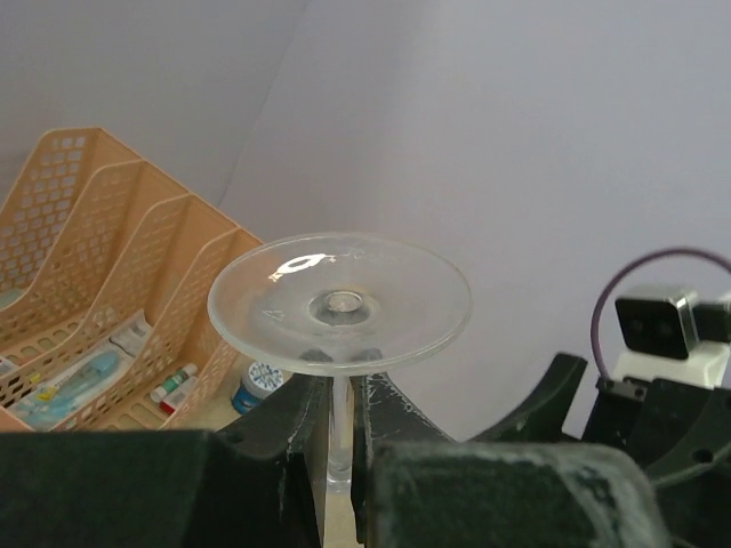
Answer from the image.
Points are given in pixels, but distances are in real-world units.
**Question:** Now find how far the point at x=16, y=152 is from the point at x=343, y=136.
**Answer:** about 46.8 cm

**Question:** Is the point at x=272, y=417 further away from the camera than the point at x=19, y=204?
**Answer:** no

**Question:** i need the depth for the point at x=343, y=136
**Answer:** about 76.9 cm

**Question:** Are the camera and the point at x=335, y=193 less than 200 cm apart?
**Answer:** yes

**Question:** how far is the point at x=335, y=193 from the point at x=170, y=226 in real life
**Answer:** about 30.0 cm

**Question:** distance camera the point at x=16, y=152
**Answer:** about 58.3 cm

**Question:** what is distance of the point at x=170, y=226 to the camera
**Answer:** about 59.6 cm

